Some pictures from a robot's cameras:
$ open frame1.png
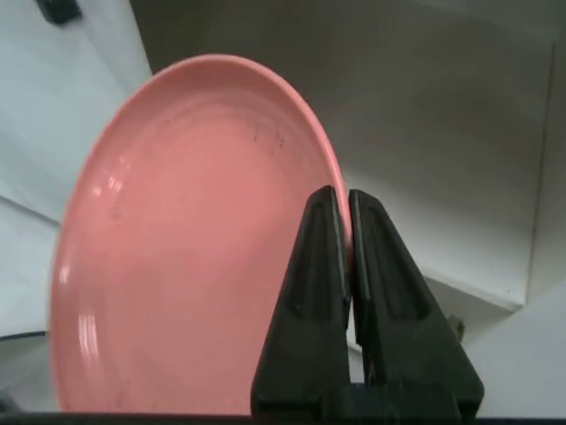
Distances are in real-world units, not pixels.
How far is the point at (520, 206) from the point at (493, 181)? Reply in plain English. 4.1 cm
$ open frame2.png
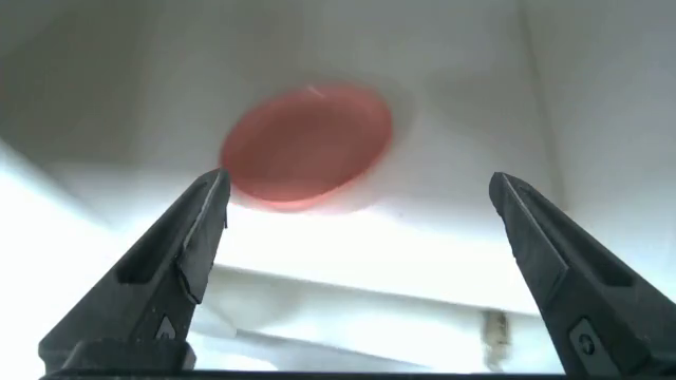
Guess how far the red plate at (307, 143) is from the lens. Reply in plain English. It's 35.0 cm away.
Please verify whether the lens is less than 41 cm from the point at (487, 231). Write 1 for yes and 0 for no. 1
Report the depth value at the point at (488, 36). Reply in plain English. Approximately 42.8 cm.
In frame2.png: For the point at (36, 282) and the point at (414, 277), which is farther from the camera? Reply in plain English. The point at (36, 282) is the farther one.
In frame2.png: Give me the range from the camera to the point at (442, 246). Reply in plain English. Maybe 27.2 cm.
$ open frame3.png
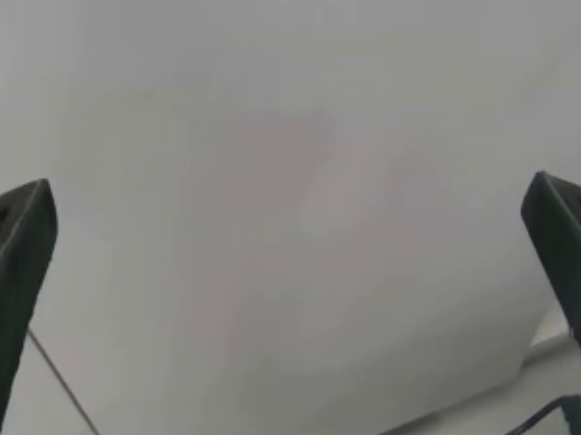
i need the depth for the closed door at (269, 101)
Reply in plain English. I'd estimate 27.3 cm.
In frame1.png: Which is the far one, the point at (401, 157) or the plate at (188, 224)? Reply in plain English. It would be the point at (401, 157).
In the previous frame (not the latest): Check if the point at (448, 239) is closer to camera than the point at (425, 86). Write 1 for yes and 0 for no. 1
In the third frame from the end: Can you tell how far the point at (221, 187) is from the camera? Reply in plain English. Somewhere near 18.3 cm.
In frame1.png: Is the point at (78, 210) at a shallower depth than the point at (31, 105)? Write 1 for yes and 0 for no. 1
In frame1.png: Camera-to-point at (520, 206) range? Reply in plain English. 40.9 cm or so.
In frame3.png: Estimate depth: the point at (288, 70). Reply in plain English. 26.6 cm.
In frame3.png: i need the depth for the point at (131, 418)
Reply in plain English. That's 41.8 cm.
